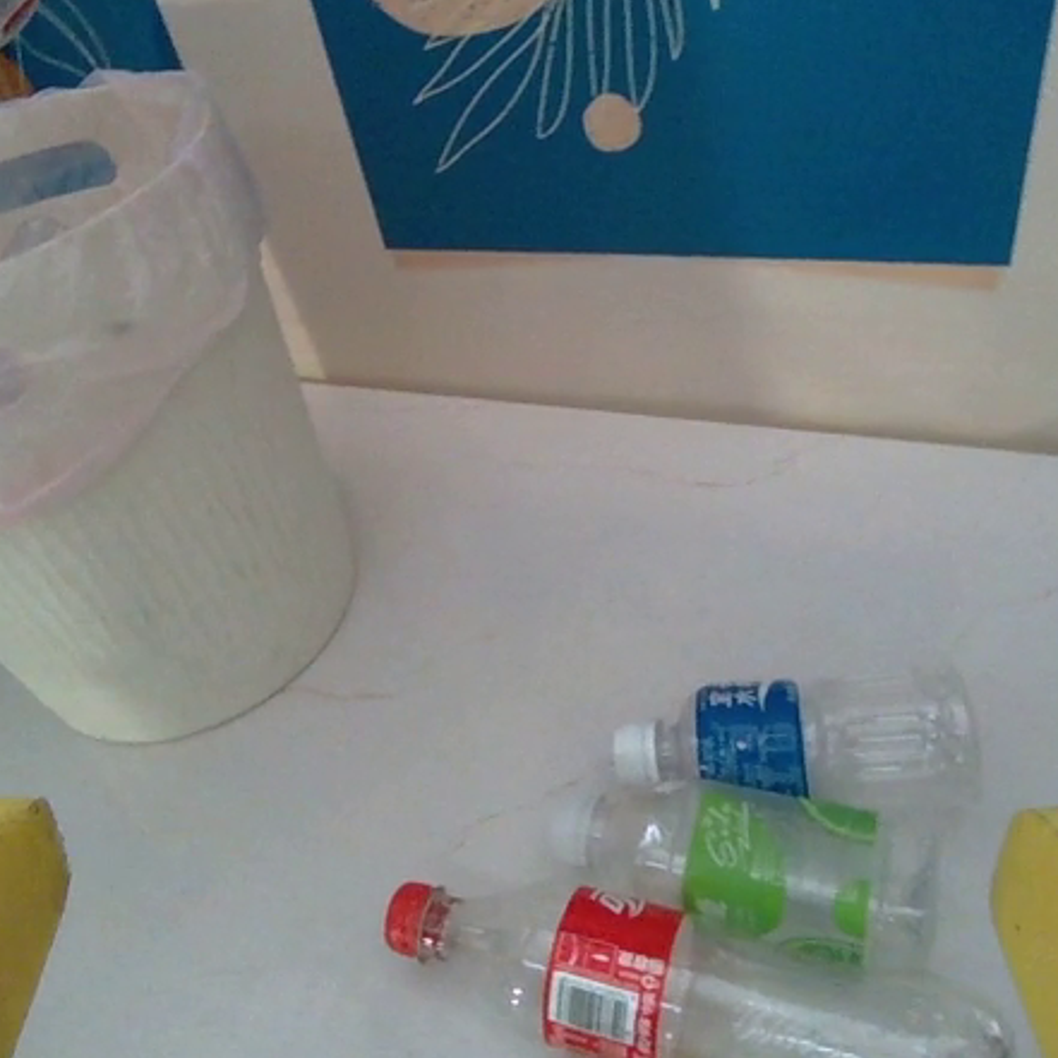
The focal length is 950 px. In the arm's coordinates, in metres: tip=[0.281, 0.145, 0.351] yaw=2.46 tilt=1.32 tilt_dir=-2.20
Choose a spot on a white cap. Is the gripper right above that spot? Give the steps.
White cap: at (574, 816)
Where the gripper would land: below the picture
Gap right in the picture ≈ -0.031 m
Gap up in the picture ≈ 0.181 m
Picture right, in the arm's axes = (cos(yaw), sin(yaw)) = (cos(2.46), sin(2.46)) = (-0.777, 0.630)
Picture up, in the arm's axes = (-sin(yaw), cos(yaw)) = (-0.630, -0.777)
Move = gap right × picture right + gap up × picture up = -0.031 × (-0.777, 0.630) + 0.181 × (-0.630, -0.777) = (-0.090, -0.160) m
Target = tip + move = (0.281, 0.145) + (-0.090, -0.160) = (0.191, -0.015) m
Distance to move = √((-0.090)² + (-0.160)²) = 0.184 m
Lined up (within 0.02 m)? 0.184 ≥ 0.02, so no
